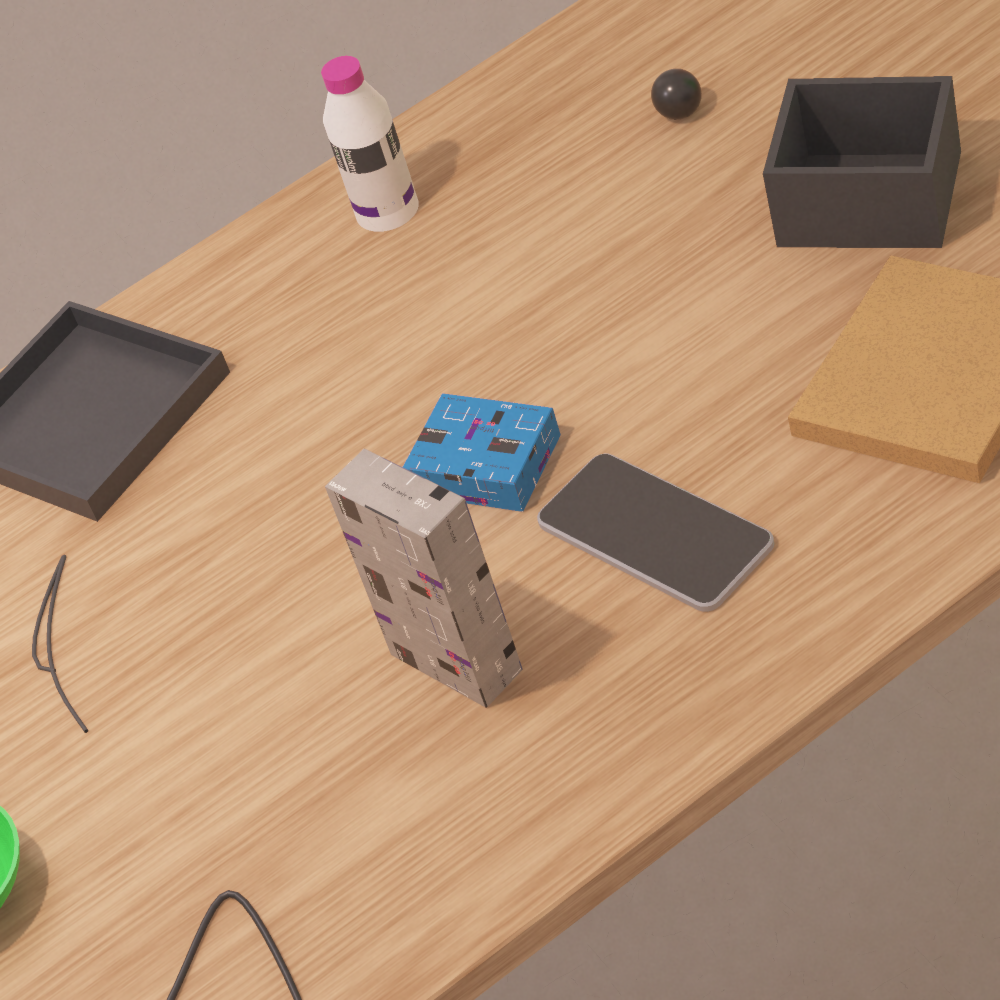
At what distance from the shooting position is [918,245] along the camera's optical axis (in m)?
1.89

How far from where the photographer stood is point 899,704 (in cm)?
258.0

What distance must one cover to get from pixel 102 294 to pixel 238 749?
1.67 metres

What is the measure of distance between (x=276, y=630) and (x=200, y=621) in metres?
0.06

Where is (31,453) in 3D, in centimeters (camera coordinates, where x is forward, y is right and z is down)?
(195.1, -35.1, -3.5)

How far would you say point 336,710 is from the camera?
1717 mm

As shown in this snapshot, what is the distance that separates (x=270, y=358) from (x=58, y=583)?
24.7 centimetres

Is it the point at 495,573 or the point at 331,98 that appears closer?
the point at 495,573

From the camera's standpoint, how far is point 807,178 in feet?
6.14

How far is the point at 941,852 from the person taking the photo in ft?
8.04

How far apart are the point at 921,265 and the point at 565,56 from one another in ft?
1.41

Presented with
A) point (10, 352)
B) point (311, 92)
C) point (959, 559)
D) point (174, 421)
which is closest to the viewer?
point (959, 559)

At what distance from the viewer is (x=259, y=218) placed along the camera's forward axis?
208.7 centimetres

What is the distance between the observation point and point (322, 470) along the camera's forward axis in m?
1.87

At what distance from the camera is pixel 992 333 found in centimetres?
179.0

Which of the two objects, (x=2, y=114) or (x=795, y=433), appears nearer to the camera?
(x=795, y=433)

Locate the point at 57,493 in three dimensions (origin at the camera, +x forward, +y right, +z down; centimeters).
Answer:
(189.3, -32.2, -0.5)

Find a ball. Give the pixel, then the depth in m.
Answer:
[676, 94], 2.025 m
